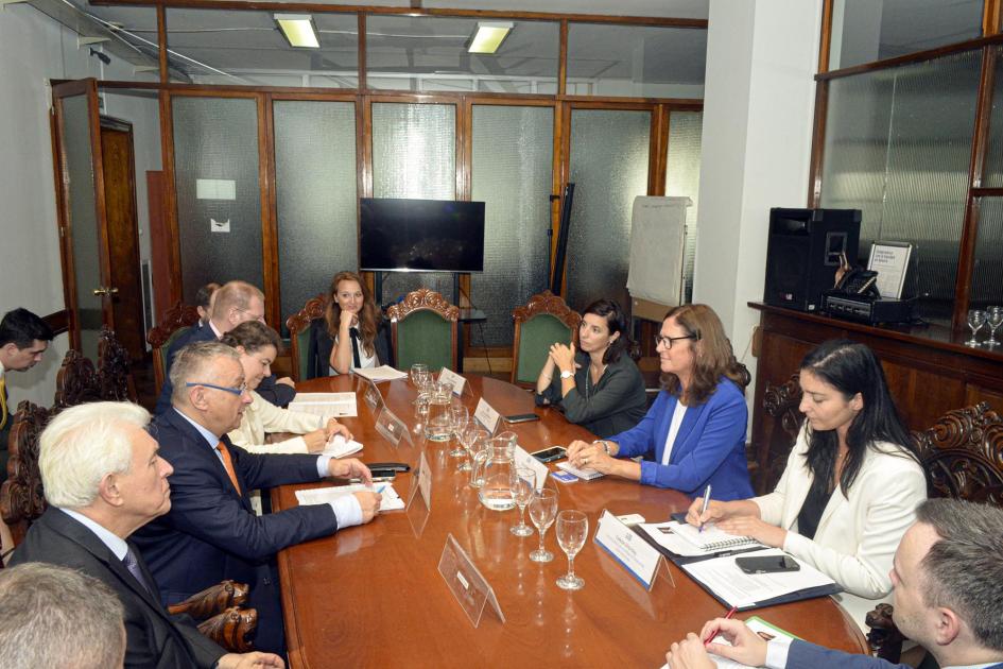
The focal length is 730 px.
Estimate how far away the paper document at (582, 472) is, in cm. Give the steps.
Opposite edges: (557, 463), (601, 477)
Real size parallel to the image plane ~ 15.0 cm
Apparent size = sqrt((601 - 557)**2 + (477 - 463)**2) = 46 px
Distance from the camera = focal length * real size / apparent size = 730 * 15.0 / 46 = 238.0 cm
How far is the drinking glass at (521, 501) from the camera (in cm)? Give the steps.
Opposite edges: (523, 470), (521, 537)
Real size parallel to the image plane ~ 18.1 cm
Apparent size = sqrt((523 - 521)**2 + (537 - 470)**2) = 67 px
Distance from the camera = focal length * real size / apparent size = 730 * 18.1 / 67 = 197.2 cm
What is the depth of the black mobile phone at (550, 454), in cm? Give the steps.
Opposite edges: (533, 456), (566, 448)
Real size parallel to the image plane ~ 11.9 cm
Apparent size = sqrt((566 - 533)**2 + (456 - 448)**2) = 34 px
Distance from the camera = focal length * real size / apparent size = 730 * 11.9 / 34 = 255.5 cm
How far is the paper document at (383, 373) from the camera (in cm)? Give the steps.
Opposite edges: (353, 369), (407, 376)
Real size parallel to the image plane ~ 29.8 cm
Apparent size = sqrt((407 - 353)**2 + (376 - 369)**2) = 54 px
Distance from the camera = focal length * real size / apparent size = 730 * 29.8 / 54 = 402.9 cm
